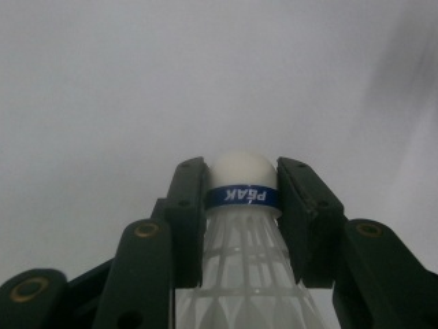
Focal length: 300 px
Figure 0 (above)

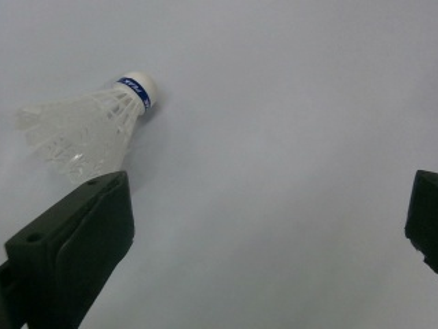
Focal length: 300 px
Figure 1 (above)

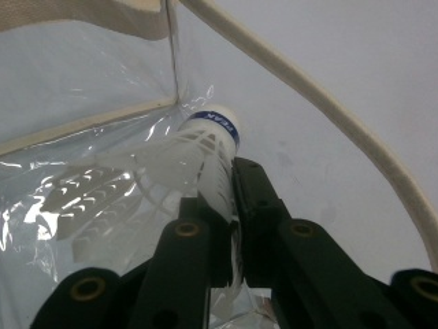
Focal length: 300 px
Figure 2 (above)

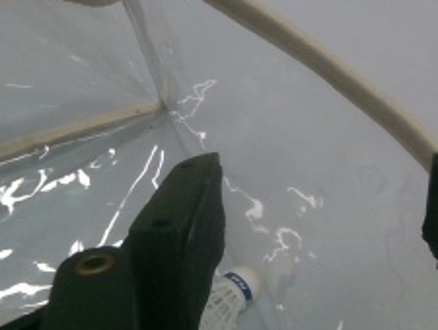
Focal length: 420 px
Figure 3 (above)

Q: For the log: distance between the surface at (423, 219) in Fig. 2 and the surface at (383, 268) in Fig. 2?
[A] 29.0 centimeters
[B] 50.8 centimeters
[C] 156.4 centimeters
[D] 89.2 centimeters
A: [A]
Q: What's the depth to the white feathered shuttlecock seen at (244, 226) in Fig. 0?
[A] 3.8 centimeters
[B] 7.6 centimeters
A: [B]
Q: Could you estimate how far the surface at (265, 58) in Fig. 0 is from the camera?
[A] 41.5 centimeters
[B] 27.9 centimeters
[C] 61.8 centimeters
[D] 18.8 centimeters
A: [D]
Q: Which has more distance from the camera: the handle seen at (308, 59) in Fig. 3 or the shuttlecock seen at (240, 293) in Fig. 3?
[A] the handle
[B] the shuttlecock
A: [B]
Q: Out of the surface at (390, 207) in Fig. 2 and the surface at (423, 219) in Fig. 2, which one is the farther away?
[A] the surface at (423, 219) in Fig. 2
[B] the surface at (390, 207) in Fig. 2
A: [B]
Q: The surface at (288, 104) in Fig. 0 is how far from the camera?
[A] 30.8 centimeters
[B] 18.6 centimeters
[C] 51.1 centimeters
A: [B]
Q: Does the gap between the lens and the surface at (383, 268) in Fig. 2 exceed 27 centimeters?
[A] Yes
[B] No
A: [A]
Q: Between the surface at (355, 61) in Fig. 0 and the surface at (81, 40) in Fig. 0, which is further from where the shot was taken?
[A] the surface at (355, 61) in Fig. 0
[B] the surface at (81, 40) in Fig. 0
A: [A]
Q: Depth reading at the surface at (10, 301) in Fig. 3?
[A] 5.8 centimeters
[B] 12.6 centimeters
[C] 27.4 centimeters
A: [C]
